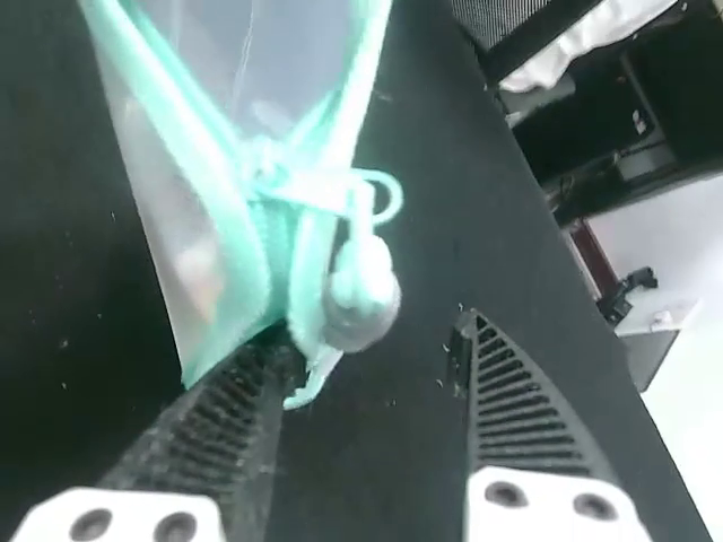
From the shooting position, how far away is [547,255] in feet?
1.50

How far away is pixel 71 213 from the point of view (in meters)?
0.25

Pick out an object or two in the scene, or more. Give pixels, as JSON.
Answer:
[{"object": "pouch", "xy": [203, 171]}]

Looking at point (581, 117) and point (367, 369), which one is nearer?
point (367, 369)

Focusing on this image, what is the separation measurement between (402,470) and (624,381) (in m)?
0.26

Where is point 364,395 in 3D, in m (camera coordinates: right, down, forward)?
(0.006, 0.083, 0.322)

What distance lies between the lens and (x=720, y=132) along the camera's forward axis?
1.09 metres

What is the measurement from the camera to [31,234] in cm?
24.2

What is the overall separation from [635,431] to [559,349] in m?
0.11

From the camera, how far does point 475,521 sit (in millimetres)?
74

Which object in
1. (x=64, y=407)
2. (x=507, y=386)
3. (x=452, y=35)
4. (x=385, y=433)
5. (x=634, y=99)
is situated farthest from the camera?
(x=634, y=99)

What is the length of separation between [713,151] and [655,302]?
0.36 meters

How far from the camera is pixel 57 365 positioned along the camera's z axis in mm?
234

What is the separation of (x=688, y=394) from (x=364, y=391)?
917 millimetres

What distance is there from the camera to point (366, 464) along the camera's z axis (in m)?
0.31

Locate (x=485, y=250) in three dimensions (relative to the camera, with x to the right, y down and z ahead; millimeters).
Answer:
(106, -10, 415)

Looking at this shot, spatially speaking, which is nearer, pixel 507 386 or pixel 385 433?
pixel 507 386

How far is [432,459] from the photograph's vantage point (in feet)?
1.10
